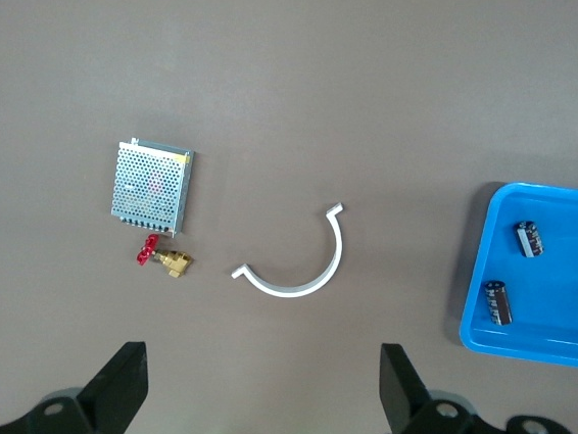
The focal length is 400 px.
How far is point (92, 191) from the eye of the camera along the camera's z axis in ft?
2.031

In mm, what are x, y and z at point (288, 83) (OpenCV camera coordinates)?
(-1, -194, 571)

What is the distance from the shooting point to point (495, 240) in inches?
23.41

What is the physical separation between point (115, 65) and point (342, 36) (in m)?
0.334

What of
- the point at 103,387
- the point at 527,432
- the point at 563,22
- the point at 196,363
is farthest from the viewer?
the point at 196,363

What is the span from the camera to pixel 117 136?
0.600 m

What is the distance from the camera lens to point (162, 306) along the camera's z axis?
2.132 ft

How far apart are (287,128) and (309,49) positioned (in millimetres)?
114

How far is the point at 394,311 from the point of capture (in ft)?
2.063

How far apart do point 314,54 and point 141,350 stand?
1.671 feet

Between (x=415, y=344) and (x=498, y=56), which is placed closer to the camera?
(x=498, y=56)

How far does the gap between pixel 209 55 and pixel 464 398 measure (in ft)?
2.214

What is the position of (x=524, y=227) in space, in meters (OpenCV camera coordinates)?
(0.339, 0.015, 0.566)

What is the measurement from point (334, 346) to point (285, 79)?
0.425m

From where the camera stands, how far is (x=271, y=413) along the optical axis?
0.677 metres

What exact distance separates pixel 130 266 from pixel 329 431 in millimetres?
438

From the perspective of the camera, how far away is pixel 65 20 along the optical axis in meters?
0.572

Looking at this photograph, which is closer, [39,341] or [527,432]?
[527,432]

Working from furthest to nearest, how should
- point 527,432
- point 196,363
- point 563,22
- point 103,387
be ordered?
point 196,363 → point 563,22 → point 103,387 → point 527,432

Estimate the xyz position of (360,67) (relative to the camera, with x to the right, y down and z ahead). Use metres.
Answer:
(0.102, -0.212, 0.561)

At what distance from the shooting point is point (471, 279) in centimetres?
61.1

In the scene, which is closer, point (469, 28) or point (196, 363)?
point (469, 28)

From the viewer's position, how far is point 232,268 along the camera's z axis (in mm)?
630
